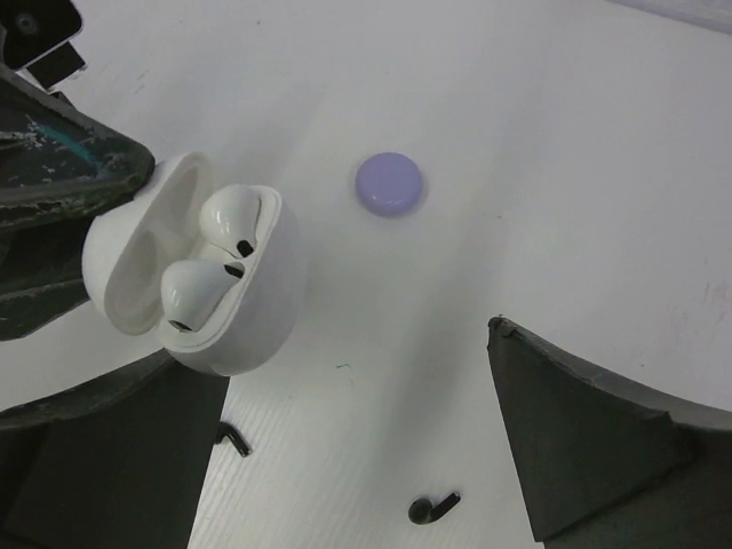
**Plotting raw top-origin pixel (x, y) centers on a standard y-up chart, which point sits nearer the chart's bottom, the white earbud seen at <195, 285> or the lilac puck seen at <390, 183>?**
the lilac puck

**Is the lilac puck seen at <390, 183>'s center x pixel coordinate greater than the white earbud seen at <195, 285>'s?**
yes

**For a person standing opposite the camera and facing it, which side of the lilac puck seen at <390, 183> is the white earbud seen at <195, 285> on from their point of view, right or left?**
right

